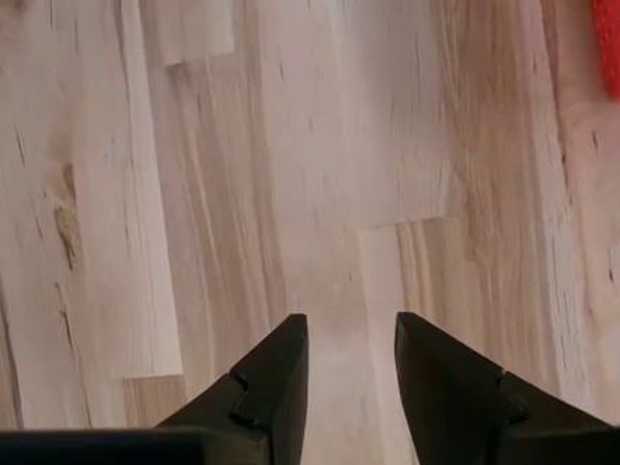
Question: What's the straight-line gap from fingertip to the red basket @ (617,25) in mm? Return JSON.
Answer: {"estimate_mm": 153}

